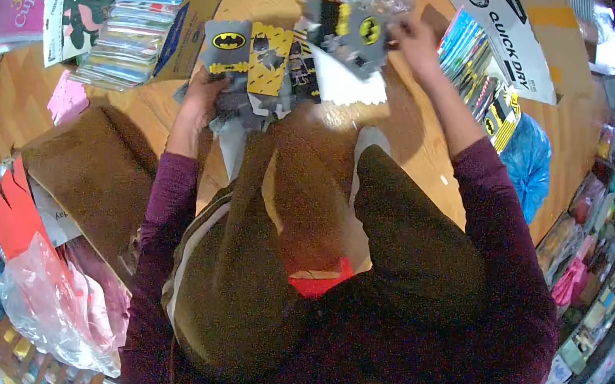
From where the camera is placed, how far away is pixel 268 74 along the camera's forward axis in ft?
1.353

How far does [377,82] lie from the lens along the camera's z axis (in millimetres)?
494

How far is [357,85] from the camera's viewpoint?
489 mm

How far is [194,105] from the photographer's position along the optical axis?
1.093 ft

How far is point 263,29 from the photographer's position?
37.1 cm

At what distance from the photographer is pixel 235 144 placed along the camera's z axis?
0.505 metres

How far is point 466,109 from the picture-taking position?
0.918 ft

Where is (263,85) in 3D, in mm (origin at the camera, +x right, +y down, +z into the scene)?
(-81, -197, 416)

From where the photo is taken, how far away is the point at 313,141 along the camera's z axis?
548 millimetres

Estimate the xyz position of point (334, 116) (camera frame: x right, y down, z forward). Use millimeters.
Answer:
(60, -167, 521)

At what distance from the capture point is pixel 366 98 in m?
0.507
